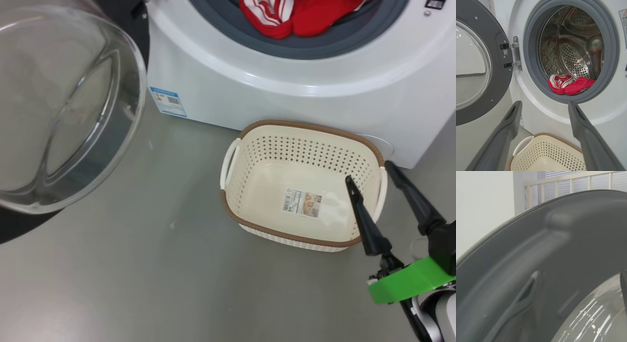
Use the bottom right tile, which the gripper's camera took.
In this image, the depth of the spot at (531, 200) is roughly 6ft.
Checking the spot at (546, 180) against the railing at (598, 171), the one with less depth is the railing at (598, 171).
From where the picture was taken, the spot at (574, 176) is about 5ft away.
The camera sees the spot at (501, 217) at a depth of 5ft.
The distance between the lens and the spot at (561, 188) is 5ft.
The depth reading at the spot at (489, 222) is 5ft.
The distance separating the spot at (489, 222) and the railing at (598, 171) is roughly 3ft.
